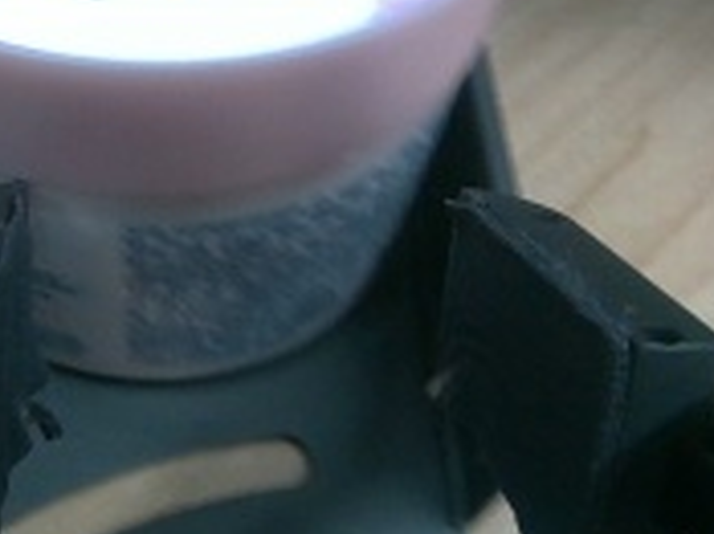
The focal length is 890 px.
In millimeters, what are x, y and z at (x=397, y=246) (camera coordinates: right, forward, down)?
(6, 154, -4)

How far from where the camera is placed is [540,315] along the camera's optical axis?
0.277 ft

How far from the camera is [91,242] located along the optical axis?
0.103m

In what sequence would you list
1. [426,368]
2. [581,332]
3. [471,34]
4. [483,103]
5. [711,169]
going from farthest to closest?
[711,169], [426,368], [483,103], [471,34], [581,332]

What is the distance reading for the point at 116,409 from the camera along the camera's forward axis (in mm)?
136

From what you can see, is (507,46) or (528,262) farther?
(507,46)

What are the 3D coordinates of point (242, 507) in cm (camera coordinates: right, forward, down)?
(-1.7, 13.2, 3.6)

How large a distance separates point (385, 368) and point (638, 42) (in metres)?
0.104

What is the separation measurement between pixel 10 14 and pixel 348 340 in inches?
3.27

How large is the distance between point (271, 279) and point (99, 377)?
3.7 cm

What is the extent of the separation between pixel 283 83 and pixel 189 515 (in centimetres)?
7.1

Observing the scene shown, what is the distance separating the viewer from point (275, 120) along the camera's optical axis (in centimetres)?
9.2

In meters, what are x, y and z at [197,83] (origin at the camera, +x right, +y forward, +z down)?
(-0.016, 0.085, -0.018)

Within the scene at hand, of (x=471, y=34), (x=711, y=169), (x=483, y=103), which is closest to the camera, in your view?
(x=471, y=34)

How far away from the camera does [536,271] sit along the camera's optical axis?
0.279 ft

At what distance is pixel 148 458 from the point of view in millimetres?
133

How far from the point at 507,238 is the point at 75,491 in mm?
76

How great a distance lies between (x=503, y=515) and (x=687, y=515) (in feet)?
0.222

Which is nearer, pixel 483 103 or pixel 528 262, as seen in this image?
pixel 528 262

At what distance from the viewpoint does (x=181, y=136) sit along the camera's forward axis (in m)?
0.090

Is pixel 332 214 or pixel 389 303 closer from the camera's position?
pixel 332 214

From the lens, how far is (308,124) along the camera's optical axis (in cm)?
9.5

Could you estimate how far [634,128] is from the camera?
0.193m
